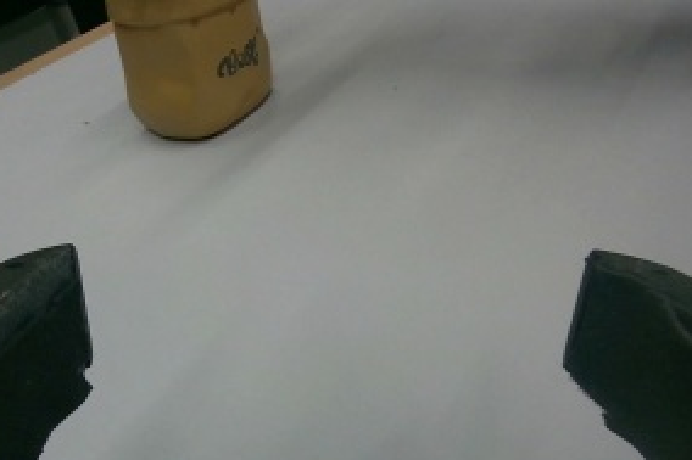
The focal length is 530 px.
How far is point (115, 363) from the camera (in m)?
0.184
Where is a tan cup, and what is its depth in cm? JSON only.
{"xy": [191, 42], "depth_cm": 25.4}
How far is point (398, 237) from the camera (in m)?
0.208
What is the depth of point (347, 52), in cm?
34.5
